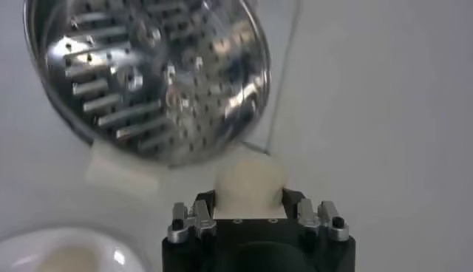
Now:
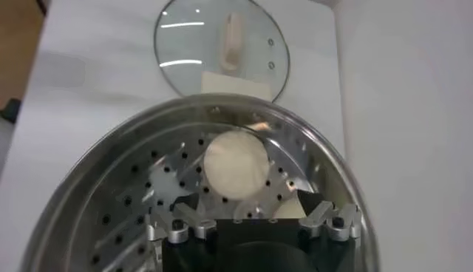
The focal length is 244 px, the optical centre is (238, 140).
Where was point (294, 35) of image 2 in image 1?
out of view
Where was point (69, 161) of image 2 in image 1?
out of view
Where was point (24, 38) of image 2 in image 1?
out of view
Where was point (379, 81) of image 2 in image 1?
[308, 26]
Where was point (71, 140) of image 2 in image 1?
out of view
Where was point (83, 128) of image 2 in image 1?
out of view
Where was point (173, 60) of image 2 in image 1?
out of view
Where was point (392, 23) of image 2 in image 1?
out of view
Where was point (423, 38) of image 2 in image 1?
out of view
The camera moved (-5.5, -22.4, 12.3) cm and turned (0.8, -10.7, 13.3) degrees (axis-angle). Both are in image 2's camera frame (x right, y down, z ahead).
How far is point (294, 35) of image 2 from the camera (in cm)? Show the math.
In image 1: out of view, so can't triangulate
Estimated depth ≈ 55.7 cm
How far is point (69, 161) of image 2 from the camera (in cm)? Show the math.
In image 1: out of view, so can't triangulate
Estimated depth ≈ 37.1 cm
